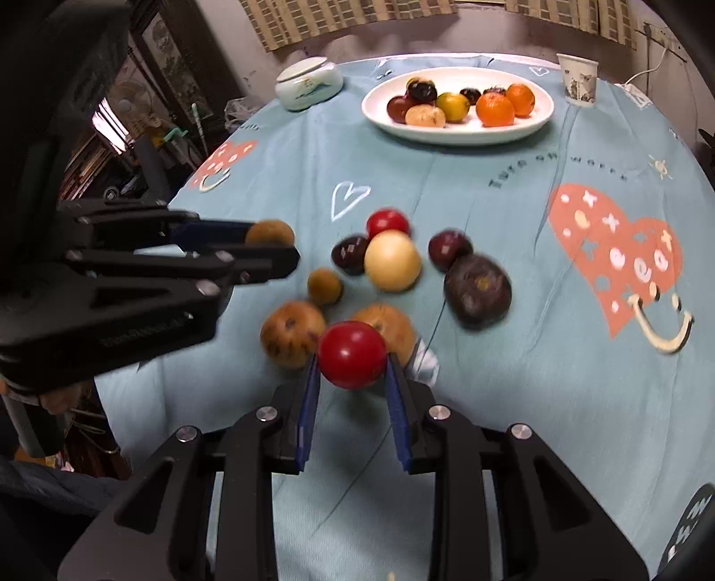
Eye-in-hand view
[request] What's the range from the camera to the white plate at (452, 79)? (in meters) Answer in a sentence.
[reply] The camera is separated from the white plate at (452, 79) by 0.317 meters.
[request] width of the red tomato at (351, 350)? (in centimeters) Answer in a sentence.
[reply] The width across the red tomato at (351, 350) works out to 2.9 centimeters.
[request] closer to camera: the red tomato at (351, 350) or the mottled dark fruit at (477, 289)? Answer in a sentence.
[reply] In the depth comparison of the red tomato at (351, 350) and the mottled dark fruit at (477, 289), the closer one is the red tomato.
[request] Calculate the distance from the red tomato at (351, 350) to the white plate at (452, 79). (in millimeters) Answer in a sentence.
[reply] The red tomato at (351, 350) and the white plate at (452, 79) are 445 millimeters apart.
